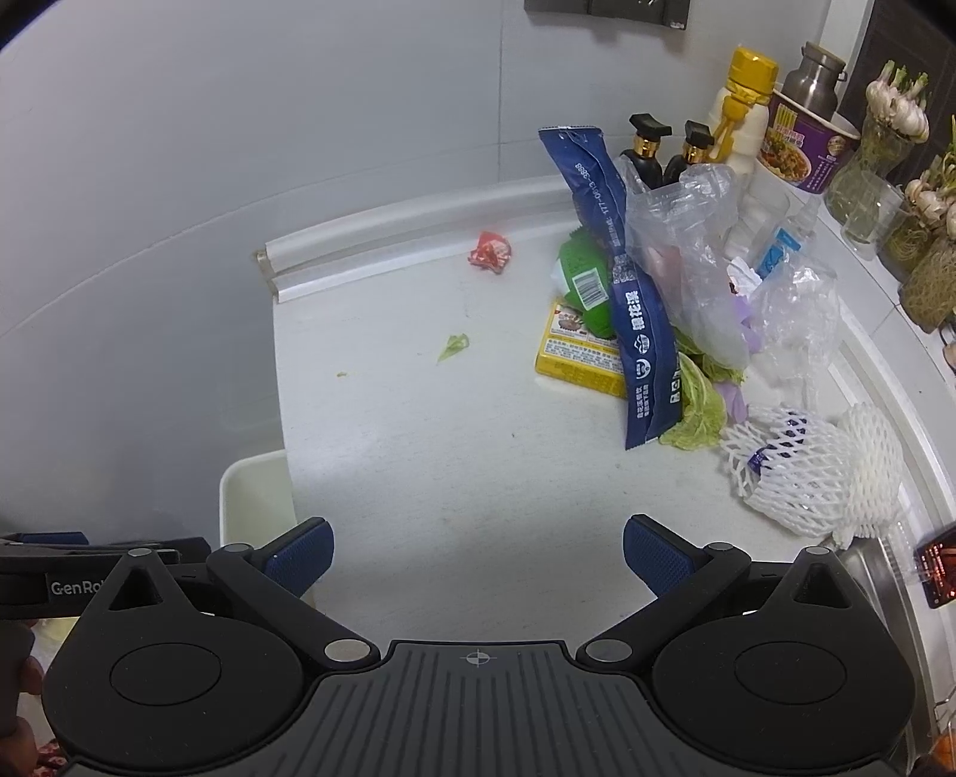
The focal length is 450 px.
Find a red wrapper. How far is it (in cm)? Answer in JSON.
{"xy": [490, 251], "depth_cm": 42.0}
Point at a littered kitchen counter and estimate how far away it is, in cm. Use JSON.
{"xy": [478, 453], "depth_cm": 33.9}
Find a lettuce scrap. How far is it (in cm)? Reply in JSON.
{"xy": [453, 346], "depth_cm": 38.7}
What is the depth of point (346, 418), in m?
0.351
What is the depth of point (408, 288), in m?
0.420
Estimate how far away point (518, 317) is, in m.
0.404
